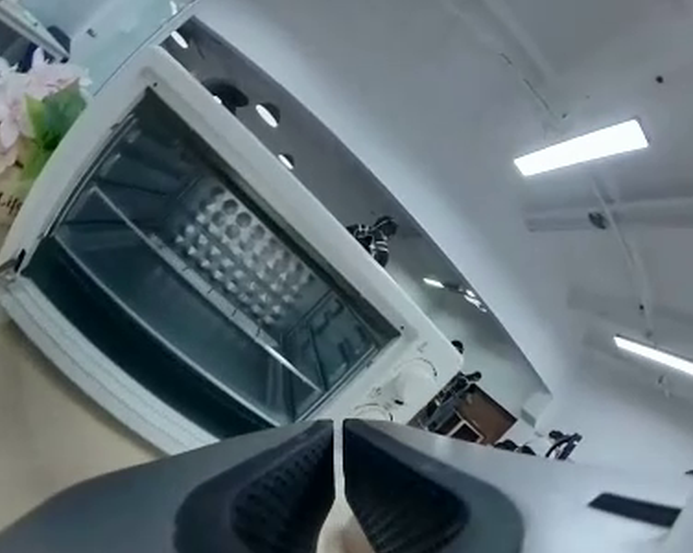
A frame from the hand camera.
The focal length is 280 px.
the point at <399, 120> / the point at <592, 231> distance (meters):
2.7
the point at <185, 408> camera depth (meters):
0.2
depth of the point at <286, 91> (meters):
3.1
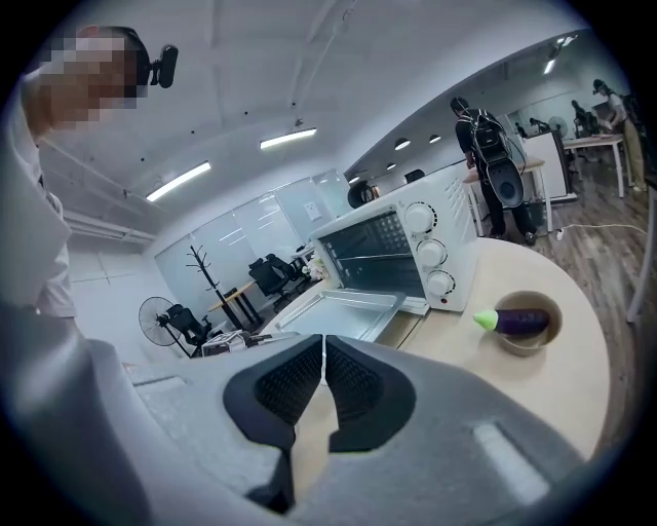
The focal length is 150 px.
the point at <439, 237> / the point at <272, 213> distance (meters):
4.0
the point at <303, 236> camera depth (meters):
4.0
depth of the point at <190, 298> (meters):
2.9
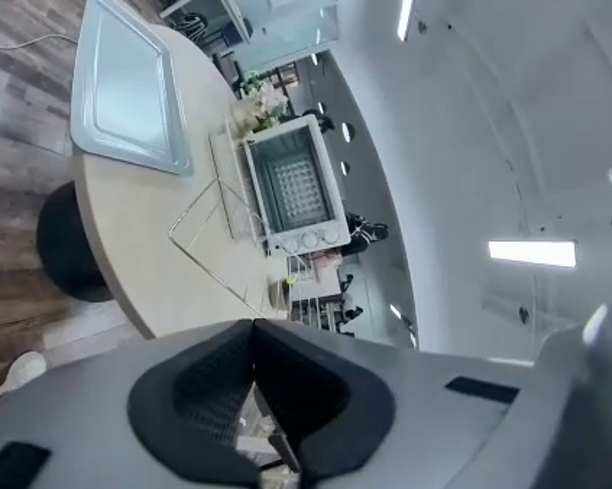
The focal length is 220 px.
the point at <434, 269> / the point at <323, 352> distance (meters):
4.2
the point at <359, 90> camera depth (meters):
3.7
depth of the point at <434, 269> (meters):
3.7
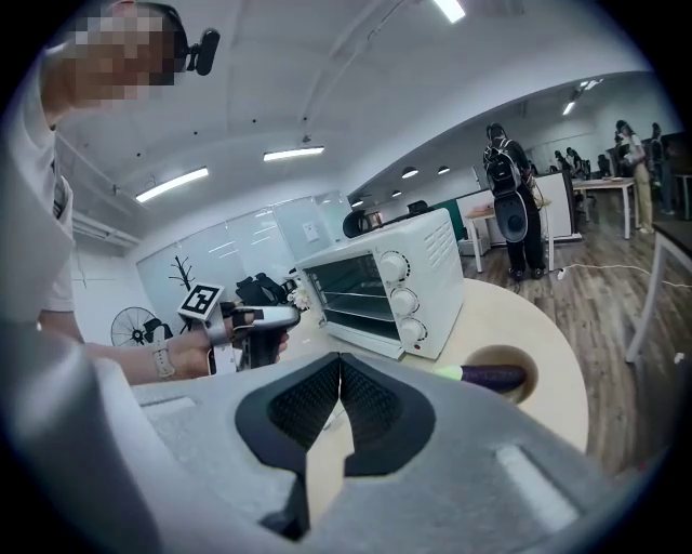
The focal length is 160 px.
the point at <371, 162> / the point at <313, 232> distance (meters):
2.3
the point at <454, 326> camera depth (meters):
0.3
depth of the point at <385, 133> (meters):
2.8
